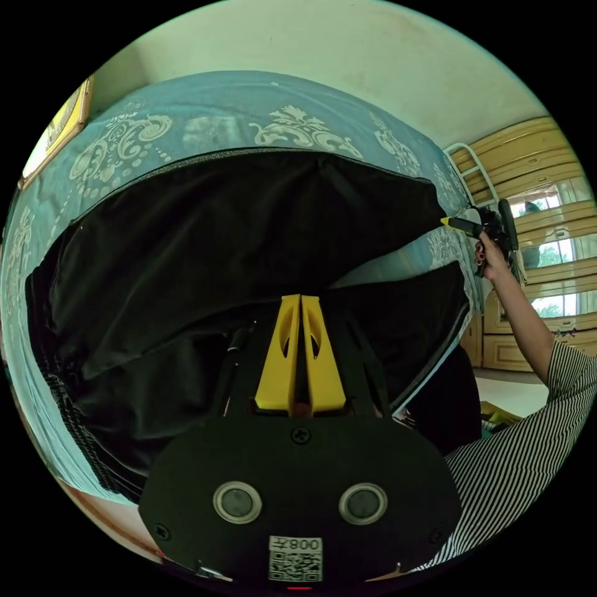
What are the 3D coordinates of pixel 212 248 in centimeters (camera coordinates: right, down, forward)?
(-8.3, -5.2, 14.8)

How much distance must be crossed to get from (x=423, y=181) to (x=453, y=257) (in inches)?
9.11

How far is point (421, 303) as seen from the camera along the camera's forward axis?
0.273 m

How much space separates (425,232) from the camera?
313 millimetres

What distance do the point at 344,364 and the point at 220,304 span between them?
4.73 inches

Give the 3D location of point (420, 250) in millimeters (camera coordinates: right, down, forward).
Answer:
(241, -108, 298)

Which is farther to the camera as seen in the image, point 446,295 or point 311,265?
point 446,295

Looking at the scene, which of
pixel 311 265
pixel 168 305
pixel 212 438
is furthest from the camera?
pixel 311 265

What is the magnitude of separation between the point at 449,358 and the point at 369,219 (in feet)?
1.317

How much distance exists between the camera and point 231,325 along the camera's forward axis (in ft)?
0.505

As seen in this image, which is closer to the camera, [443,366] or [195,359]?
[195,359]

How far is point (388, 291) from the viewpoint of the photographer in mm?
239

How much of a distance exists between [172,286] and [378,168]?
15.02 inches

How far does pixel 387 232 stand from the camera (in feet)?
0.826

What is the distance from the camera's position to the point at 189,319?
135 mm

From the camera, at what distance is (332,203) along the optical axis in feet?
0.704

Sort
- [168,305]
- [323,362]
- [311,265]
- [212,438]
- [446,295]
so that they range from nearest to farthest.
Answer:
[212,438] < [323,362] < [168,305] < [311,265] < [446,295]

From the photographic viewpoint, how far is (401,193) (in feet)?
0.911

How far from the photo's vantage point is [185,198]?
0.140 m

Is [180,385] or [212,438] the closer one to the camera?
[212,438]

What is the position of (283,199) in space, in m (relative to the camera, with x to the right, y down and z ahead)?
(-0.022, -0.123, 0.186)

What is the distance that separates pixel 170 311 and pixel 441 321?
1.461 feet

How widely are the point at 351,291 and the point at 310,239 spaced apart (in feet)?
0.267
